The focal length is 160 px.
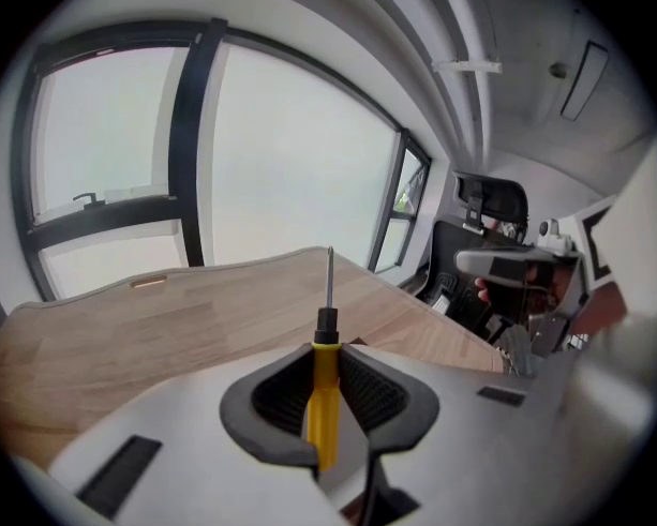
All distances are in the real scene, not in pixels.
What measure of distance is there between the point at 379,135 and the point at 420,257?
1.83 m

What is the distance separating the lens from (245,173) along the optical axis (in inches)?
28.29

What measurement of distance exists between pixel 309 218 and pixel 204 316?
0.94m

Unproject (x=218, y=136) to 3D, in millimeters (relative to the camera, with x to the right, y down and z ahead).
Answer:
(-508, -594, 550)

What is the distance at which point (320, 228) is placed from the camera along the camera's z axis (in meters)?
1.22

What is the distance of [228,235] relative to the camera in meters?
0.80

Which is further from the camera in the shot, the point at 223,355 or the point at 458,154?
the point at 458,154

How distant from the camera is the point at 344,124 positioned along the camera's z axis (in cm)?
94.3

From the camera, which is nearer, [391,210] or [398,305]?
[398,305]

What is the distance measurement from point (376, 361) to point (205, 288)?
17.50 inches

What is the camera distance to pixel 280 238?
1.02m

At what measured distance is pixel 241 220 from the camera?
0.81 m

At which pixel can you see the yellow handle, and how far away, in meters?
(323, 394), 0.093 meters

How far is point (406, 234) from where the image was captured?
243.8 centimetres

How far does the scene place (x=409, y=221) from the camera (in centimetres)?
232.5

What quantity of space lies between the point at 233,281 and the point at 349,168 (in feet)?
3.82

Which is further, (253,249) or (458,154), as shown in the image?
(458,154)

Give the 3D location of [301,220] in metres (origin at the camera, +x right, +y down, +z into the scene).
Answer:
(-0.181, -0.293, 1.074)
